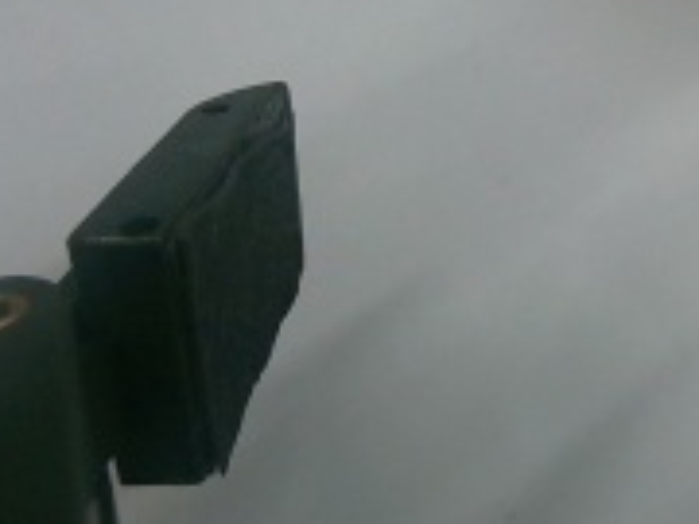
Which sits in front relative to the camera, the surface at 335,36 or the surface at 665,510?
surface at 665,510
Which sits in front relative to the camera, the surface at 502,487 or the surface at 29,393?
surface at 29,393
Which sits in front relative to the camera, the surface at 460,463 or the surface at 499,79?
surface at 460,463
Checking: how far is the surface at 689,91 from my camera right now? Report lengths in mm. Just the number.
152
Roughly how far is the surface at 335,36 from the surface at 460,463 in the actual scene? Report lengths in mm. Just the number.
79
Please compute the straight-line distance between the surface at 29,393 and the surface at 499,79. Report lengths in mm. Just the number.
105
